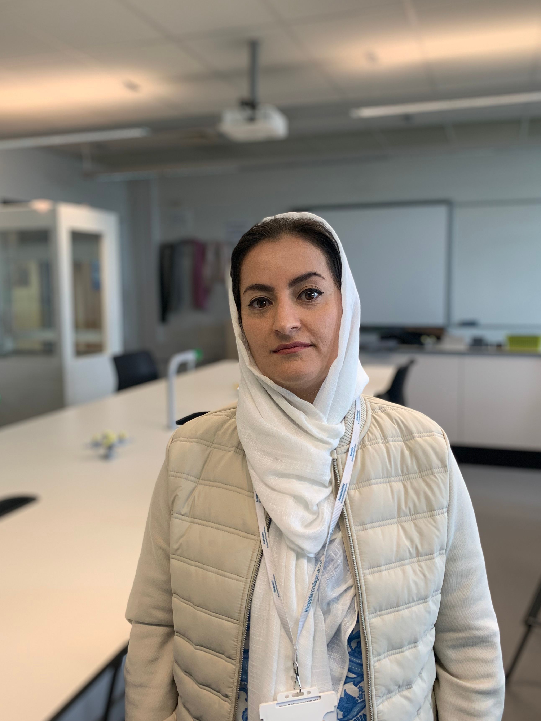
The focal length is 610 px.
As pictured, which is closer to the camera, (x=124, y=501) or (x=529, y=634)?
(x=124, y=501)

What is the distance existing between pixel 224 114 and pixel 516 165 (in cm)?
364

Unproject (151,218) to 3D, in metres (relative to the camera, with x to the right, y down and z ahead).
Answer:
(-1.64, -1.96, 8.35)

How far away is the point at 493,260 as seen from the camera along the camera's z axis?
666 centimetres

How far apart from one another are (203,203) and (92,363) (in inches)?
122

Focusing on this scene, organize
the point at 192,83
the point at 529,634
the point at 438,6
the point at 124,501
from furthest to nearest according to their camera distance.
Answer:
the point at 192,83
the point at 438,6
the point at 529,634
the point at 124,501

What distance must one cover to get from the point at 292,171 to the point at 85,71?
330cm

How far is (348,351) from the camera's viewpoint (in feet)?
2.99

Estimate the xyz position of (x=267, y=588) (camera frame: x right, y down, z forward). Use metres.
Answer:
(0.00, 0.33, 0.90)

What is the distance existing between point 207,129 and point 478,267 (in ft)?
11.2

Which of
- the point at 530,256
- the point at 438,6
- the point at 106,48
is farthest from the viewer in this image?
the point at 530,256

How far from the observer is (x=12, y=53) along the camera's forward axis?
14.0ft

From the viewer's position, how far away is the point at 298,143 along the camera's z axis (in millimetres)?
7138

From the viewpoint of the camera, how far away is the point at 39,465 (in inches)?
92.9

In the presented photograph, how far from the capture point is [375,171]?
7.13m

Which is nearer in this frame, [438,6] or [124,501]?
[124,501]

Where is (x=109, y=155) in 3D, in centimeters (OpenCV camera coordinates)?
(-210, -268, 792)

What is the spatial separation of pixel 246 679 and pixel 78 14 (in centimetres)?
392

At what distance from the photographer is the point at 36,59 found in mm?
4401

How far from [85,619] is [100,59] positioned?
424cm

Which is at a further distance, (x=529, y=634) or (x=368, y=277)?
(x=368, y=277)

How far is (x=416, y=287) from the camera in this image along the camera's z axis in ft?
23.1

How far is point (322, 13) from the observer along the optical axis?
3613mm
